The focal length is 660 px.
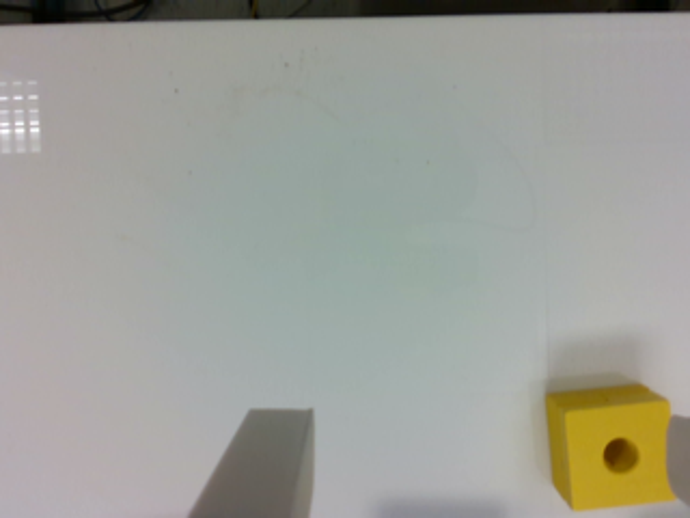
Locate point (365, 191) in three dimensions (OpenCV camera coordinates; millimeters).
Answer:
(11, -39, 387)

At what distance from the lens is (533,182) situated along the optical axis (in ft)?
1.289

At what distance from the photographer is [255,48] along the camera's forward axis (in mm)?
380

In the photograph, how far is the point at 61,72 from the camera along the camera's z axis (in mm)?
383

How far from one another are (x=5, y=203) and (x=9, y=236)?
2.0 centimetres

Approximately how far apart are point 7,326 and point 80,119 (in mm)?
135

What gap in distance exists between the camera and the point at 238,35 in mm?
379

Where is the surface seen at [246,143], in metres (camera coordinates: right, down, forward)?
(-0.058, -0.066, 0.383)

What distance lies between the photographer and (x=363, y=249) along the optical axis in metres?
0.395

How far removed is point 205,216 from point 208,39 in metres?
0.101

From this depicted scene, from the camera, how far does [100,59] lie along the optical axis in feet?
1.247

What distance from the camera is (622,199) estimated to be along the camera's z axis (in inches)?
15.62

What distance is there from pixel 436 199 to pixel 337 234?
0.203 feet

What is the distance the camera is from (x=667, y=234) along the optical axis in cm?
40.1

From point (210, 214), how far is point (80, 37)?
0.402 ft

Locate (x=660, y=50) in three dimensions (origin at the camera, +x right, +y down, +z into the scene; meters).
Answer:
(0.180, -0.119, 0.383)

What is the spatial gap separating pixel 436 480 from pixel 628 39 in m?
0.288

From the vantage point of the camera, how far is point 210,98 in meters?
0.380
